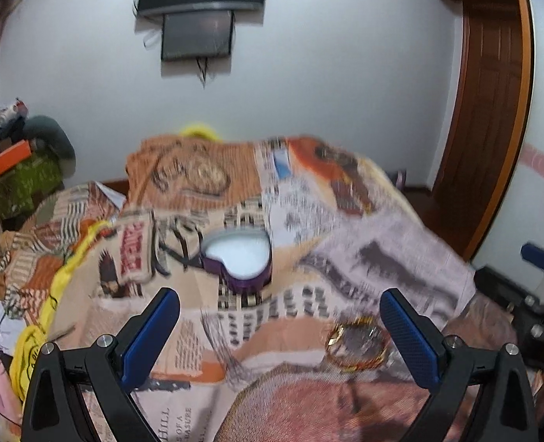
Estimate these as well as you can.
In camera coordinates, the heart-shaped purple box at pixel (237, 257) has a depth of 312 mm.
In the real scene, point (167, 184) and the heart-shaped purple box at pixel (237, 257) are separated by 350 mm, point to point.
The camera sees point (101, 320) at a depth of 226 mm.
Point (167, 184) is at a depth of 551 mm.
The range from the camera to point (78, 152) is 1170 mm.
The depth at point (274, 42) is 1131 mm.
Measured in 3D, the distance from point (472, 313) to point (378, 29) is 1789 mm.
